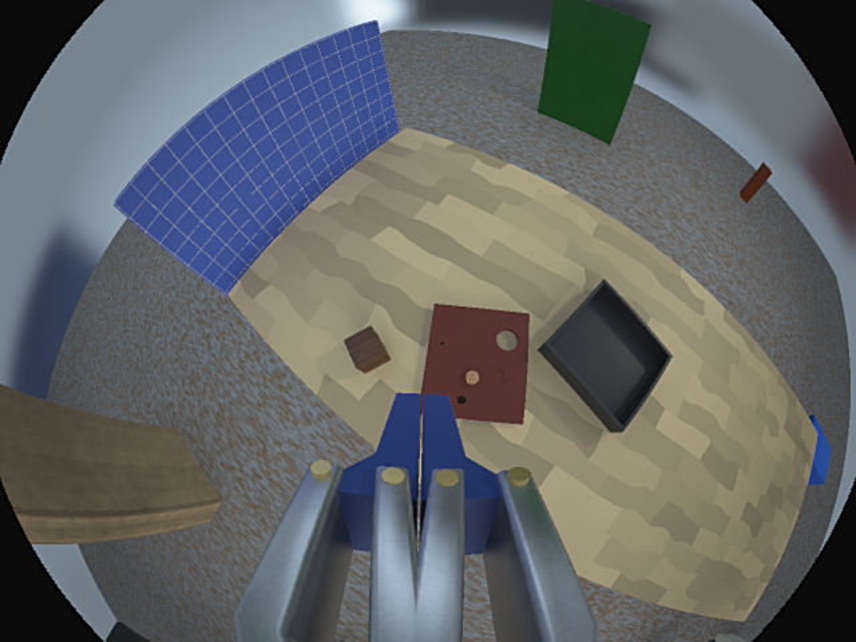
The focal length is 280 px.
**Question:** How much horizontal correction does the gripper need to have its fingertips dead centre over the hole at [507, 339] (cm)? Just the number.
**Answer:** 15

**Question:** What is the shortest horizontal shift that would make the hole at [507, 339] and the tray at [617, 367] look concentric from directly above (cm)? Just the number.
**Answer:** 16

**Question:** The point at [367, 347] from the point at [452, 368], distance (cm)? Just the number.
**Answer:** 12

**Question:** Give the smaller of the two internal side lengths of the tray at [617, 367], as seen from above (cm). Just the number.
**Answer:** 14

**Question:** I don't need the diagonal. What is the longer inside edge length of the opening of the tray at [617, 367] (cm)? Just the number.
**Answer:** 16

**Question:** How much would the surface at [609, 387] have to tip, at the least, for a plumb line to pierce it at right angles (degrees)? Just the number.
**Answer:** 0

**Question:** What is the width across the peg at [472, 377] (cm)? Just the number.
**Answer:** 2

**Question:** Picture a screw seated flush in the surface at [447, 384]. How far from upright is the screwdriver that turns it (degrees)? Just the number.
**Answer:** 0

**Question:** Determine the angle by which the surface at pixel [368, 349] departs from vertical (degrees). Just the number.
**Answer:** 89

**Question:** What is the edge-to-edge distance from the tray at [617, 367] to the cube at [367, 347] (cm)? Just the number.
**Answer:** 21

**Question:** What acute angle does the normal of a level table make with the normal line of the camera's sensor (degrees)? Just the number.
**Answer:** 22

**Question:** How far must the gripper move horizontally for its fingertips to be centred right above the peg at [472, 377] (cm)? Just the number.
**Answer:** 7

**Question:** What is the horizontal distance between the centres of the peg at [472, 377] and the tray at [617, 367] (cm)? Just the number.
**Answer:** 22

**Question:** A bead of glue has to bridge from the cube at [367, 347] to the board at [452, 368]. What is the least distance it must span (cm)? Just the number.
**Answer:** 5

